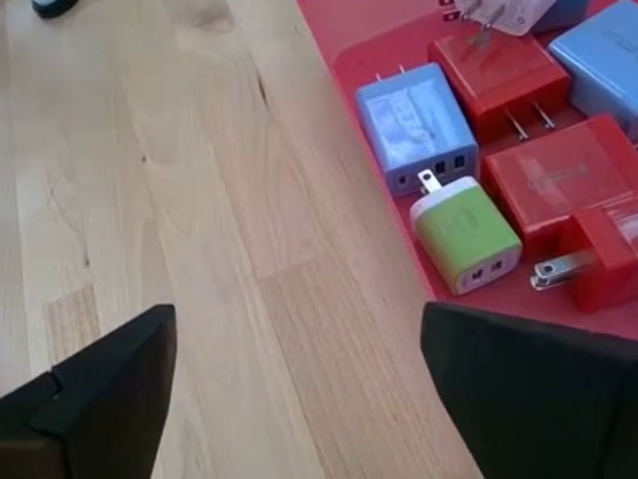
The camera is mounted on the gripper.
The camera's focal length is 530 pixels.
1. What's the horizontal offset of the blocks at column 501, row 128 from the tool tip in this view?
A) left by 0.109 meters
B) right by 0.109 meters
B
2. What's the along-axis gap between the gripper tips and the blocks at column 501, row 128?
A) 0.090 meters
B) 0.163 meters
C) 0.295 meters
B
